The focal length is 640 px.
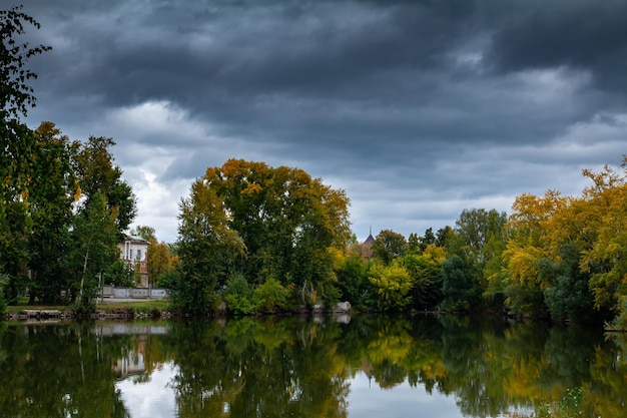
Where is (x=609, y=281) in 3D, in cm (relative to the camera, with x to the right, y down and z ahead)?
(1715, 418, 3709)

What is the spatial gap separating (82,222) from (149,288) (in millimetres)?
12638

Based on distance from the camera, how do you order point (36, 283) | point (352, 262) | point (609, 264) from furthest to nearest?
1. point (352, 262)
2. point (36, 283)
3. point (609, 264)

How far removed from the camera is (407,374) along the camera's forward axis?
808 inches

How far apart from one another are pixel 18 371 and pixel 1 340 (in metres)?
10.7

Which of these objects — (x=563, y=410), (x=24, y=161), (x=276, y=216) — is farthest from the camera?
(x=276, y=216)

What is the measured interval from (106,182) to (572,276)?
36.8 metres

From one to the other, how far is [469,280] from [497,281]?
9462 mm

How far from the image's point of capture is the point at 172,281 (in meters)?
51.7

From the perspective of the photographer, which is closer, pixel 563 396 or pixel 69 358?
pixel 563 396

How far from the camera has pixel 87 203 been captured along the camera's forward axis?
5262 centimetres

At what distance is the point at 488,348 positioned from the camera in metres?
29.2

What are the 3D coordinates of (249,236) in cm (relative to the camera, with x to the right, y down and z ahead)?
(-586, 249, 5897)

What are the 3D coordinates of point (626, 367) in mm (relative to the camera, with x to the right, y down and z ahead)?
(10176, 5145, 20812)

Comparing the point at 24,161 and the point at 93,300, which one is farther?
the point at 93,300

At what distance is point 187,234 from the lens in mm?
51781

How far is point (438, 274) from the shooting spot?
7494 cm

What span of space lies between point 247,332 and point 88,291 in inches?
595

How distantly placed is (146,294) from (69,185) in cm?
4754

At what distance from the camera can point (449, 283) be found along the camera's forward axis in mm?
69812

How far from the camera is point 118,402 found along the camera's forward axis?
14.8 metres

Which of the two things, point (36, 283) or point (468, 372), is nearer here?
point (468, 372)

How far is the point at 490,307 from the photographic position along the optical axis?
70000mm
